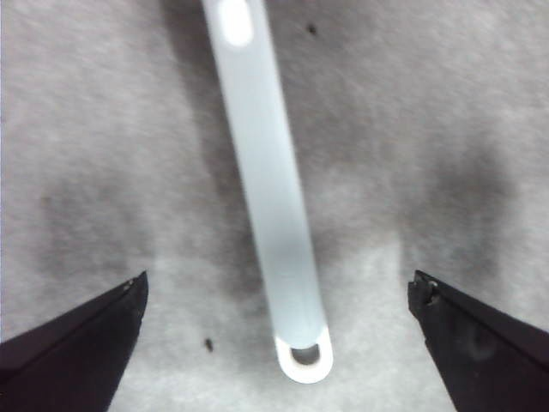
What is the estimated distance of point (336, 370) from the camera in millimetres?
146

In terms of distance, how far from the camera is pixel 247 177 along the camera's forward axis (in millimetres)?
133

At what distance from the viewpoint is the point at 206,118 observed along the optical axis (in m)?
0.144

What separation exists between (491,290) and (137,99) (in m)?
0.149

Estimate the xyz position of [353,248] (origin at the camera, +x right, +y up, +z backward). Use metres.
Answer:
(0.027, -0.016, -0.145)

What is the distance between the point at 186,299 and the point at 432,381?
0.097 m

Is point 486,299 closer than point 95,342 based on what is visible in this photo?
No

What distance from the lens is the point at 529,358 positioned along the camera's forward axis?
0.263 ft

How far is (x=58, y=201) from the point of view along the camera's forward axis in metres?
0.143

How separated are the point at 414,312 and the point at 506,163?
66 mm

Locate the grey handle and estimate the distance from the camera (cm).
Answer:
[262, 180], 13.0 cm

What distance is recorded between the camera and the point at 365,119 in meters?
0.145

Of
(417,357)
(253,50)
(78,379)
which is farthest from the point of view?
(417,357)

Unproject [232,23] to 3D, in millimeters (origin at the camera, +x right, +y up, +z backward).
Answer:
(-16, 59, -126)

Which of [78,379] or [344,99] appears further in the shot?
[344,99]

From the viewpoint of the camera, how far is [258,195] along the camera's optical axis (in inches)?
5.18

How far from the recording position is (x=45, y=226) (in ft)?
0.470

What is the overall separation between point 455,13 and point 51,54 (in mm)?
150
